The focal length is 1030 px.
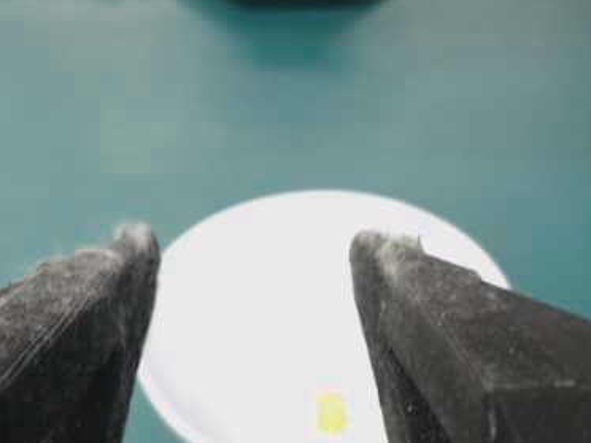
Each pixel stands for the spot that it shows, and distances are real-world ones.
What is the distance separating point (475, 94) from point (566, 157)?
80mm

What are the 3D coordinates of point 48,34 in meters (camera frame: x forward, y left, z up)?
(0.715, 0.172, 0.131)

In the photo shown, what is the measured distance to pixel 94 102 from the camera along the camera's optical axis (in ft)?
2.126

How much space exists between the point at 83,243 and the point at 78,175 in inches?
2.45

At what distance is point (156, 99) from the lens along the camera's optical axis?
0.651 m

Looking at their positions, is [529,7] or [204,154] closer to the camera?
[204,154]

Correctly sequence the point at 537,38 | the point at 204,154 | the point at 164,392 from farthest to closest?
the point at 537,38 > the point at 204,154 > the point at 164,392

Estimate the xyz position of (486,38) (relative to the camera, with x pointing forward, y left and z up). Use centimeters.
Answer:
(70.8, -13.1, 12.5)

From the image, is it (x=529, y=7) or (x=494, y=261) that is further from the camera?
(x=529, y=7)

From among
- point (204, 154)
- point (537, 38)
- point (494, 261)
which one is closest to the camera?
point (494, 261)

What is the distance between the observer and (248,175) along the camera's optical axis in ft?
1.930

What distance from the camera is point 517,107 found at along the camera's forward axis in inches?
25.32

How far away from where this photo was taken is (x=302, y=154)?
0.603 metres

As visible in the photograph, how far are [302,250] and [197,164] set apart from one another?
14.5cm

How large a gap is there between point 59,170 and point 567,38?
1.166 feet

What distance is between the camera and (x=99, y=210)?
0.564m

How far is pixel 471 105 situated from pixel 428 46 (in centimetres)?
7.5

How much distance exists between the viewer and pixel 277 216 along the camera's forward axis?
464 mm

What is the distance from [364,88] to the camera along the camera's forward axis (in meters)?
0.661

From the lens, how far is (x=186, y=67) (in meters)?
0.681

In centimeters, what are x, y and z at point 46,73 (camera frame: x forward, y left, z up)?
(67.4, 16.3, 9.7)

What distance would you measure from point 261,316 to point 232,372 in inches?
1.33
